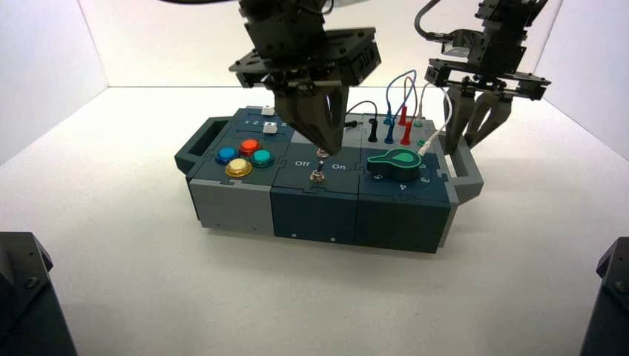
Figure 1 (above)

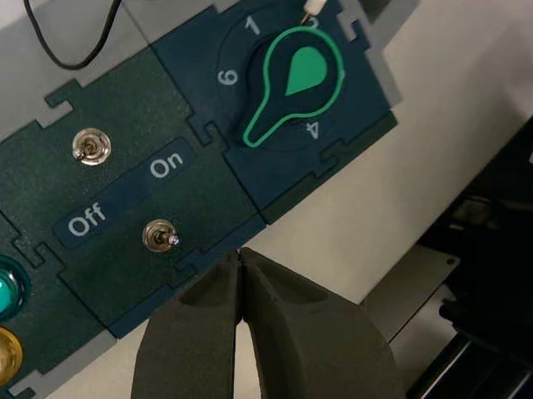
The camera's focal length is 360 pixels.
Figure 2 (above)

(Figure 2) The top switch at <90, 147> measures 0.7 inches across.
